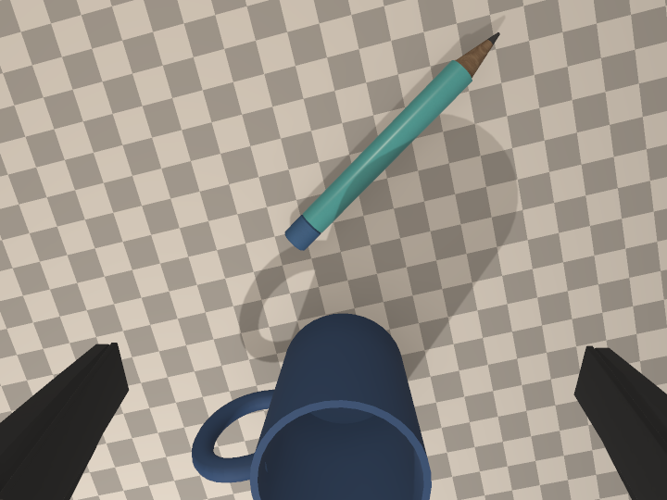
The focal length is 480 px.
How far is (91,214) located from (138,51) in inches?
3.63

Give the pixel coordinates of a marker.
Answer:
(387, 145)

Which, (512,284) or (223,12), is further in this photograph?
(512,284)

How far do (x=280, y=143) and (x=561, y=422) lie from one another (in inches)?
9.07

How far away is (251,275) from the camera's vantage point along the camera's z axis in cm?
27.4

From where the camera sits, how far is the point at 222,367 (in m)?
0.285

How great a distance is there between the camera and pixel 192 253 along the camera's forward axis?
10.71 inches

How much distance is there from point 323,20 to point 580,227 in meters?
0.175

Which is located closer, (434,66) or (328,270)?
(434,66)

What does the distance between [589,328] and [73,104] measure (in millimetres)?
310

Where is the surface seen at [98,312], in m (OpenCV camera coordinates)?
(-0.137, 0.036, 0.281)

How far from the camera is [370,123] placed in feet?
0.837

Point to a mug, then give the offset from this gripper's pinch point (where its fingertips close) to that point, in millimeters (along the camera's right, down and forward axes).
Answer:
(328, 437), offset (-6, 81, 172)

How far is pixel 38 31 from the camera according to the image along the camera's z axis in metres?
0.251

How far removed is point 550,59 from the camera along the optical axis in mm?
246

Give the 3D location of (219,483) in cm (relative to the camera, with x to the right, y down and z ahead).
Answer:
(-7.1, 14.6, 30.1)

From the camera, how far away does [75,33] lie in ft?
0.823

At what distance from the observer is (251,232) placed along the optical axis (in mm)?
269
